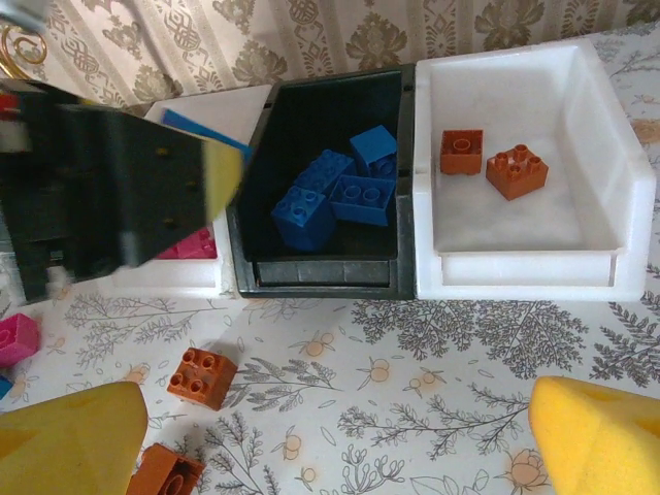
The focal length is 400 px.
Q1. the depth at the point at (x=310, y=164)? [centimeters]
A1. Estimated at 35.1 centimeters.

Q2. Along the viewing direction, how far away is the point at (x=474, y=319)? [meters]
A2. About 0.260 meters from the camera.

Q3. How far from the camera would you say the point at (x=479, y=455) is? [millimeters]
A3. Depth: 214 millimeters.

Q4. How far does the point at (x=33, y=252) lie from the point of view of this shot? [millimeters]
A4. Estimated at 129 millimeters.

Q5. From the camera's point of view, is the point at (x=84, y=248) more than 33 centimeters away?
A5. Nope

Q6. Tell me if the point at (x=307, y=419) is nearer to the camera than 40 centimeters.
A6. Yep

